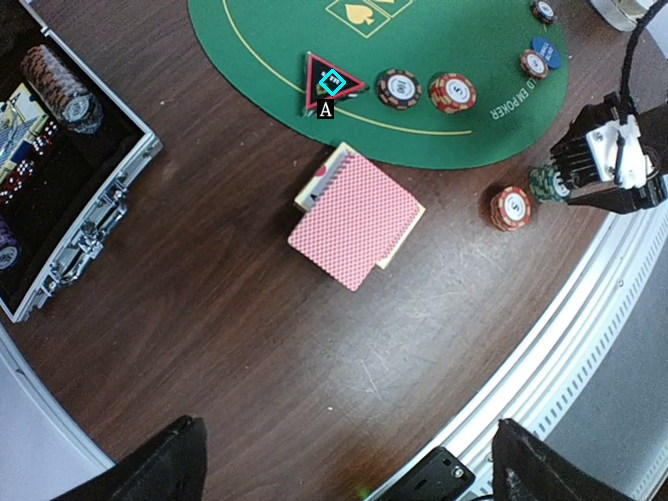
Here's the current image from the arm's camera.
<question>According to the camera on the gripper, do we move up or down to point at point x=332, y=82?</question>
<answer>up</answer>
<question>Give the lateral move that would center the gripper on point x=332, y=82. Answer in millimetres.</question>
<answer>left by 13 millimeters</answer>
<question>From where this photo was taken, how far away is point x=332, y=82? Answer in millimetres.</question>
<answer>~287 millimeters</answer>
